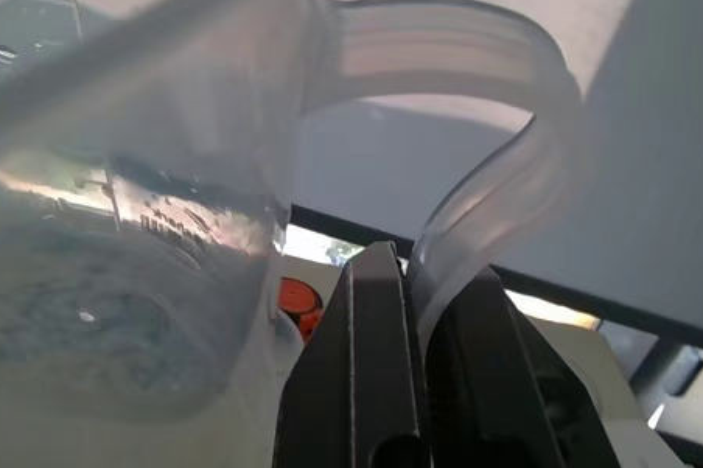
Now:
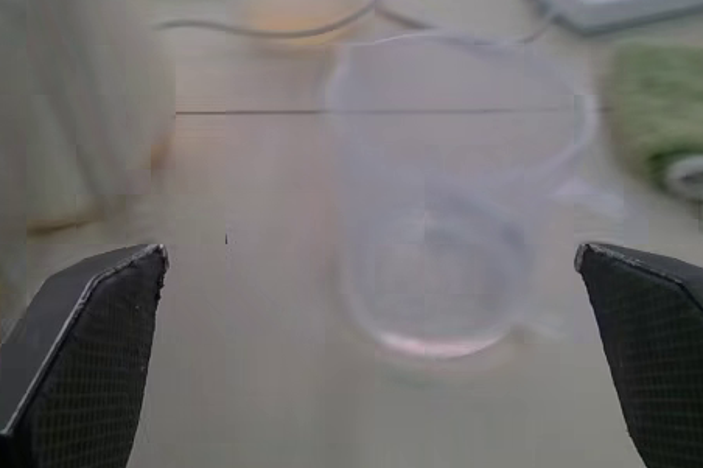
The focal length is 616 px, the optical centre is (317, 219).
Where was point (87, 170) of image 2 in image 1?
out of view
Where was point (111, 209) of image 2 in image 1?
out of view
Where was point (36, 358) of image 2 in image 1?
on the gripper
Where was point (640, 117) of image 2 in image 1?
out of view
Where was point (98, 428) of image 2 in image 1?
on the gripper
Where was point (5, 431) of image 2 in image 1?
on the gripper
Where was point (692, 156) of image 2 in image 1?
out of view
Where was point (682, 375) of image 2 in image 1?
on the gripper
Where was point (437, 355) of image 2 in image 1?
out of view
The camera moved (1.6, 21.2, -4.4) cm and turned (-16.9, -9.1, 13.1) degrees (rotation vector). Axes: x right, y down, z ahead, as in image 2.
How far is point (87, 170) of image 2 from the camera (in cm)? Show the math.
Same point in image 1: out of view, so can't triangulate
Depth: about 30.4 cm
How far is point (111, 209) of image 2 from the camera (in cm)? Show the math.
Same point in image 1: out of view, so can't triangulate
Depth: about 32.2 cm
